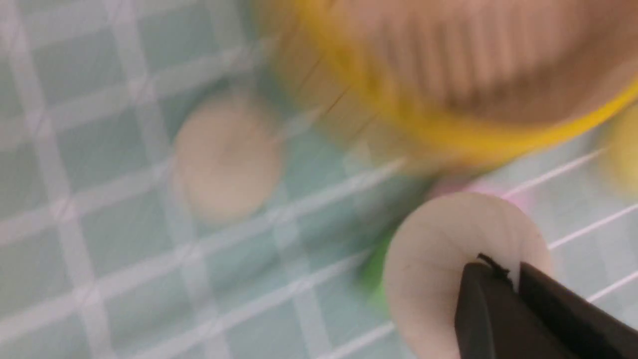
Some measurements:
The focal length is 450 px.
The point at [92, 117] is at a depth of 22.7 cm.
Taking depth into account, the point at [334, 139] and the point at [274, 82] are 4.6 cm apart.
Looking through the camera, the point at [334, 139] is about 25.6 cm away.
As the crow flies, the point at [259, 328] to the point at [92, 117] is 13.7 cm.
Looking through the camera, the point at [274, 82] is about 25.1 cm away.
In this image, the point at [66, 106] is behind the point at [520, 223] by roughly 11.2 cm.
